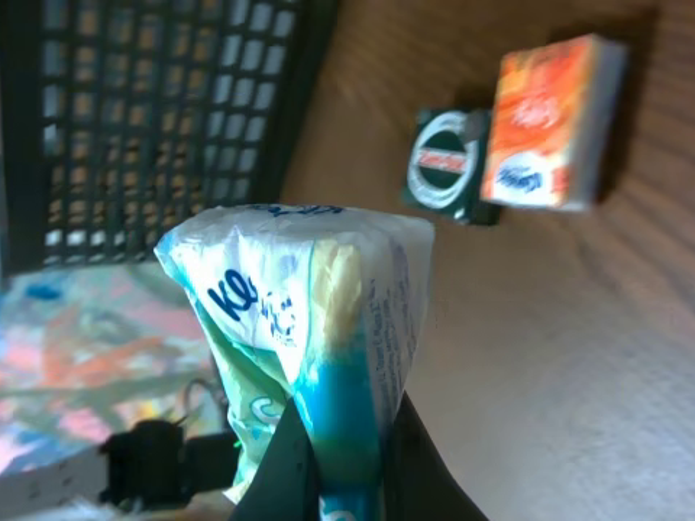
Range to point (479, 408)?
~27.7 cm.
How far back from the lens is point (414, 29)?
~34.3 cm.
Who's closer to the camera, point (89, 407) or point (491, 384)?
Point (491, 384).
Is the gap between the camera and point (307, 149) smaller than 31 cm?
No.
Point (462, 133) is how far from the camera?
~26.2 cm.
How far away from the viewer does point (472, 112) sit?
~25.7 cm.
